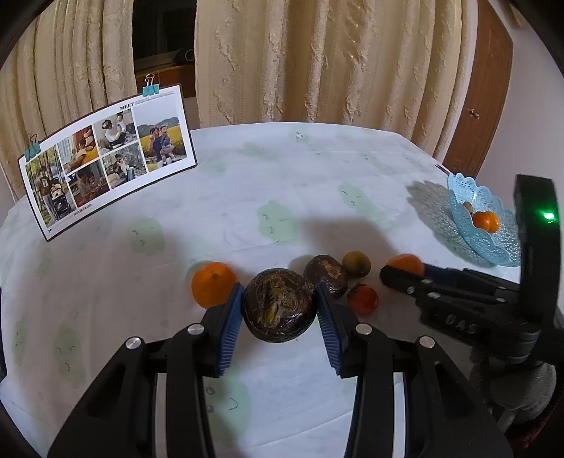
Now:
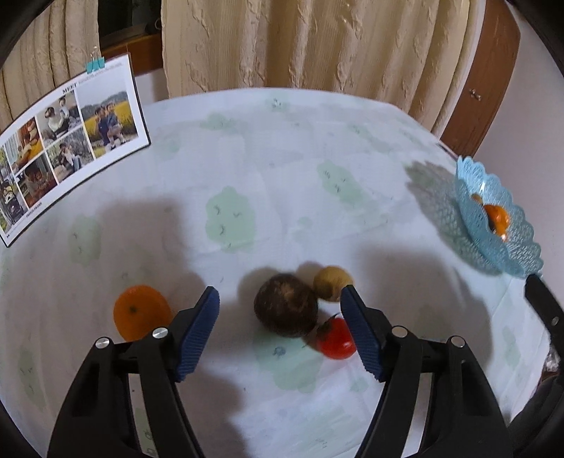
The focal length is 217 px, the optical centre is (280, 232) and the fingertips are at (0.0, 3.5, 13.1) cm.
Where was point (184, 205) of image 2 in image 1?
[237, 212]
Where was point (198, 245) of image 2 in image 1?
[254, 240]
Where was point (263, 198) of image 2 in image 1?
[300, 208]
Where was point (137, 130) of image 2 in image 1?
[186, 152]
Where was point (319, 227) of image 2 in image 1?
[342, 229]
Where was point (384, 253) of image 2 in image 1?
[392, 248]
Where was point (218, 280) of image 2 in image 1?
[273, 263]
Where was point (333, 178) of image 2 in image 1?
[350, 196]
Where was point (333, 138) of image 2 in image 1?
[348, 165]
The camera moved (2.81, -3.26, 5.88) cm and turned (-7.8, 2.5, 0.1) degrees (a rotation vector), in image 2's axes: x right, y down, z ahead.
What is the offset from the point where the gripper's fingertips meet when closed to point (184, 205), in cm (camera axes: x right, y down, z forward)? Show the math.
In image 1: (237, 212)
Lens distortion: too large to triangulate
Depth ≈ 18.4 cm
Right of the camera ≈ -8.8 cm
Down from the camera ≈ -2.5 cm
Offset = (right, down, depth) - fingertips = (-8.8, -2.5, 18.4) - (0.0, 3.5, 13.1) = (-8.8, -6.0, 5.3) cm
Would closing now pinch that exact spot? no
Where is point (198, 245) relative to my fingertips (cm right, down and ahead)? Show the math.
In image 1: (254, 240)
Lens distortion: too large to triangulate
Depth ≈ 16.2 cm
Right of the camera ≈ -6.4 cm
Down from the camera ≈ 1.0 cm
Offset = (right, down, depth) - fingertips = (-6.4, 1.0, 16.2) - (0.0, 3.5, 13.1) = (-6.4, -2.5, 3.1) cm
Would closing now pinch that exact spot? no
